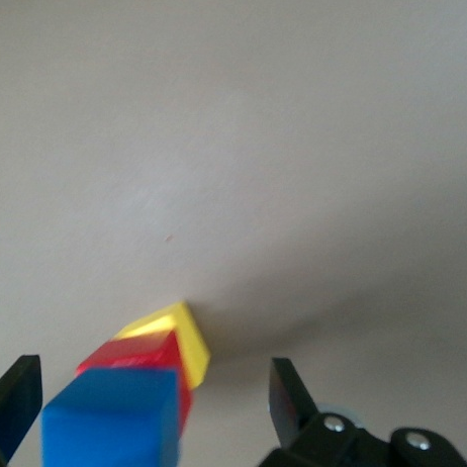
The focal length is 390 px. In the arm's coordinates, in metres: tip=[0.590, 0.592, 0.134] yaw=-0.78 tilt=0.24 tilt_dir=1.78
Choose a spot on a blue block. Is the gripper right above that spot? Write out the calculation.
Blue block: pixel (114, 418)
Spot straight below the gripper: (205, 306)
Error right in the image: about -0.012 m
Error up in the image: about -0.012 m
Image right, in the arm's axes = (cos(yaw), sin(yaw)) = (cos(-0.78), sin(-0.78)) = (0.711, -0.703)
Image up, in the arm's axes = (-sin(yaw), cos(yaw)) = (0.703, 0.711)
Move = error right * image right + error up * image up = -0.012 * (0.711, -0.703) + (-0.012) * (0.703, 0.711) = (-0.017, 0.000) m
New position = tip + move = (0.590, 0.592) + (-0.017, 0.000) = (0.573, 0.592) m
Distance to move = sqrt((-0.017)^2 + 0.000^2) = 0.017 m
Lined up (within 0.02 m)? 0.017 < 0.02, so yes
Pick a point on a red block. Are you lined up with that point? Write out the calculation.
Red block: pixel (155, 350)
Spot straight below the gripper: (205, 306)
Error right in the image: about -0.016 m
Error up in the image: about -0.007 m
Image right, in the arm's axes = (cos(yaw), sin(yaw)) = (cos(-0.78), sin(-0.78)) = (0.711, -0.703)
Image up, in the arm's axes = (-sin(yaw), cos(yaw)) = (0.703, 0.711)
Move = error right * image right + error up * image up = -0.016 * (0.711, -0.703) + (-0.007) * (0.703, 0.711) = (-0.016, 0.006) m
New position = tip + move = (0.590, 0.592) + (-0.016, 0.006) = (0.574, 0.598) m
Distance to move = sqrt((-0.016)^2 + 0.006^2) = 0.017 m
Lined up (within 0.02 m)? 0.017 < 0.02, so yes
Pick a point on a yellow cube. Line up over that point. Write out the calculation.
Yellow cube: pixel (175, 317)
Spot straight below the gripper: (205, 306)
Error right in the image: about -0.018 m
Error up in the image: about -0.002 m
Image right, in the arm's axes = (cos(yaw), sin(yaw)) = (cos(-0.78), sin(-0.78)) = (0.711, -0.703)
Image up, in the arm's axes = (-sin(yaw), cos(yaw)) = (0.703, 0.711)
Move = error right * image right + error up * image up = -0.018 * (0.711, -0.703) + (-0.002) * (0.703, 0.711) = (-0.014, 0.011) m
New position = tip + move = (0.590, 0.592) + (-0.014, 0.011) = (0.576, 0.603) m
Distance to move = sqrt((-0.014)^2 + 0.011^2) = 0.018 m
Already lined up (within 0.02 m)? 0.018 < 0.02, so yes
